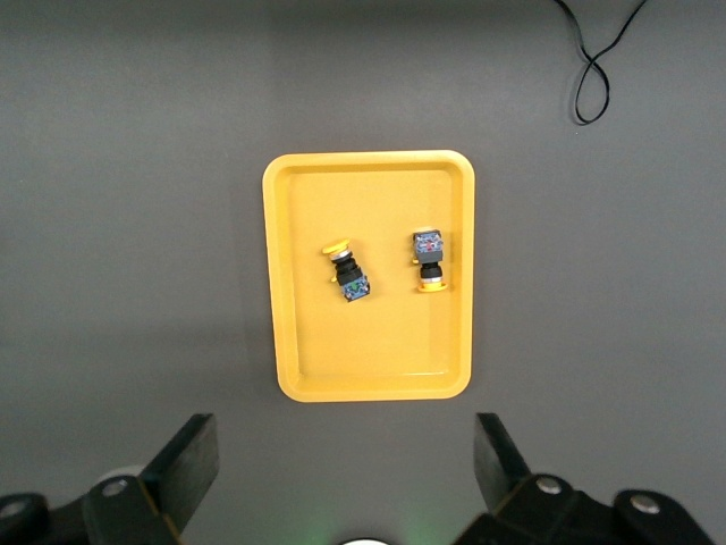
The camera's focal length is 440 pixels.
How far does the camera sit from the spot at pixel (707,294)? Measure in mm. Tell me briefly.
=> Maybe 604 mm.
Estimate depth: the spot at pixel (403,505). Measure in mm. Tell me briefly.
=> Somewhere near 677 mm.
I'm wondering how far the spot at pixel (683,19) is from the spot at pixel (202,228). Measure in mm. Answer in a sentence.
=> It comes to 661 mm.
